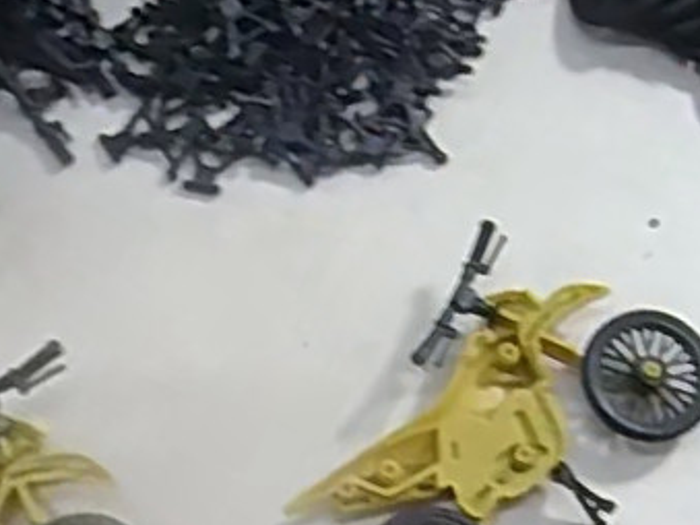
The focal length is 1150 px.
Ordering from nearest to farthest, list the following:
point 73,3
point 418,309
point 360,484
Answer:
point 360,484 < point 418,309 < point 73,3

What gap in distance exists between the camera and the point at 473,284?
1.082 ft

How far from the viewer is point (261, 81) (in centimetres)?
36.8

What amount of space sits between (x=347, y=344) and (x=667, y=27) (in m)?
0.149

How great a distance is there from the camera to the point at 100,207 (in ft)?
1.195

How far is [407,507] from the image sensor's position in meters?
0.308

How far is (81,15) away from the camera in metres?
0.385

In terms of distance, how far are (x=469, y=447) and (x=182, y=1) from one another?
0.597 feet

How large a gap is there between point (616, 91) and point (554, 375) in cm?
10.7

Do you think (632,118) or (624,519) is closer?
(624,519)

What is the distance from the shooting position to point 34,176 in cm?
36.9

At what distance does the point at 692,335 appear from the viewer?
12.75 inches

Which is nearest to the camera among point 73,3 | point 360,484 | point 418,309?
point 360,484

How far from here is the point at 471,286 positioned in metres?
0.330

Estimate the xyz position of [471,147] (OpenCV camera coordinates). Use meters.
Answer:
(0.039, -0.037, 0.367)

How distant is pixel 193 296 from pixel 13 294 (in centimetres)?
5.2

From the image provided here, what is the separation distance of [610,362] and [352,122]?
11.2 centimetres

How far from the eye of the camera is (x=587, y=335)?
32.5 cm

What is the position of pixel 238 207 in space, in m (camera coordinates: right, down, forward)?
(-0.034, -0.017, 0.363)

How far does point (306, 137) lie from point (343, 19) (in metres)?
0.042

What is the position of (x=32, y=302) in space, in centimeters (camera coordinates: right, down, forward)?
(-9.2, 1.2, 35.1)

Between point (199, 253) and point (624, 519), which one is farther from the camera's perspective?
point (199, 253)

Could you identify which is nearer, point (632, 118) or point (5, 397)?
point (5, 397)
